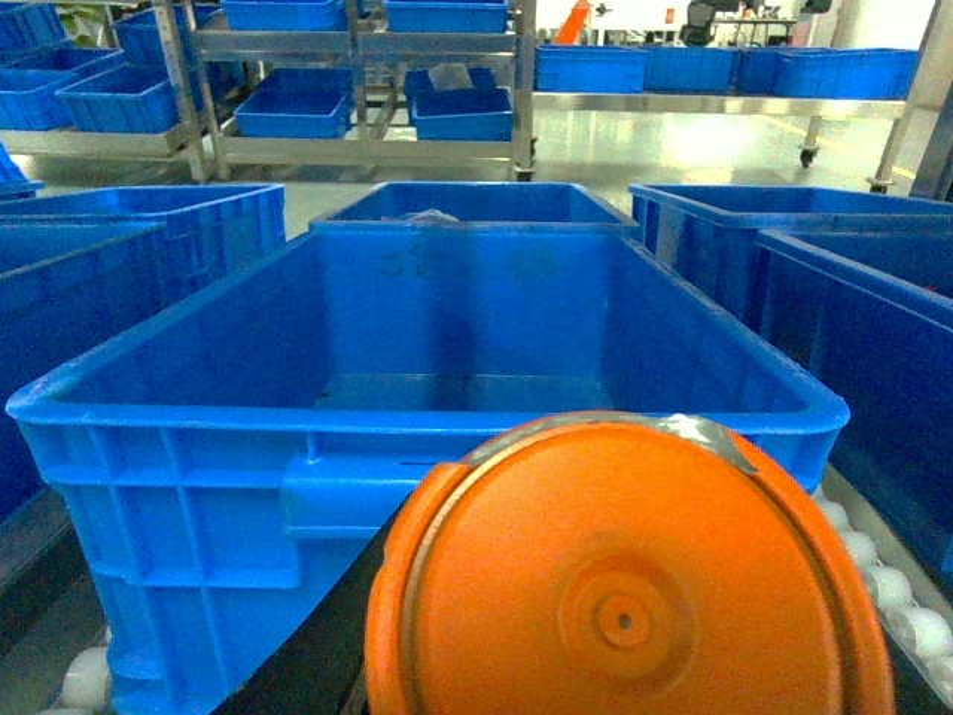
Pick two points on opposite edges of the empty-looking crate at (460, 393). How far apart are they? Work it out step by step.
True span ≈ 34.0 cm
Endpoints: (79, 534), (706, 302)
Span in pixels = √((706 - 79)² + (534 - 302)²) = 669 px
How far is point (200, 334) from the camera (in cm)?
34.8
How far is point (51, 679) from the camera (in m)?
0.316
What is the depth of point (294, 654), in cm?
6.4
